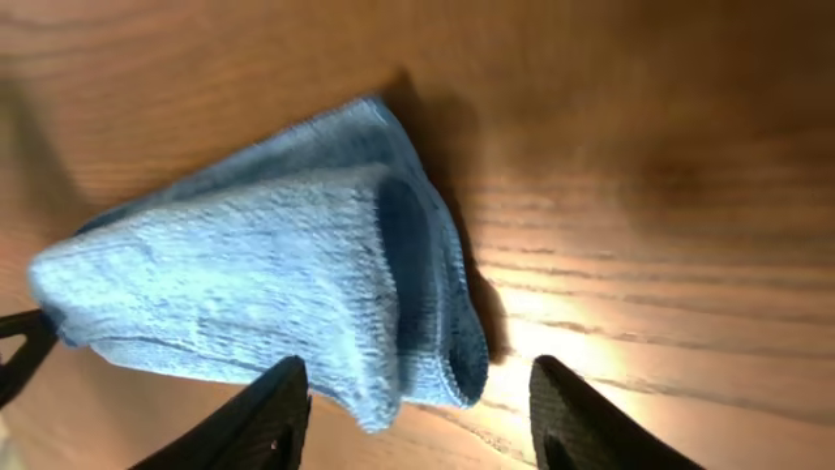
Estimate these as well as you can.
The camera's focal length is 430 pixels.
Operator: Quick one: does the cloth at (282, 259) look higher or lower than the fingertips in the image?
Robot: higher
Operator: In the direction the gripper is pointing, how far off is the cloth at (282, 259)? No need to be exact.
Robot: 67 mm
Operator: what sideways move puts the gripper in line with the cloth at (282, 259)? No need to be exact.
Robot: 49 mm left
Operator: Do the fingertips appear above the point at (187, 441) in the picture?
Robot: yes
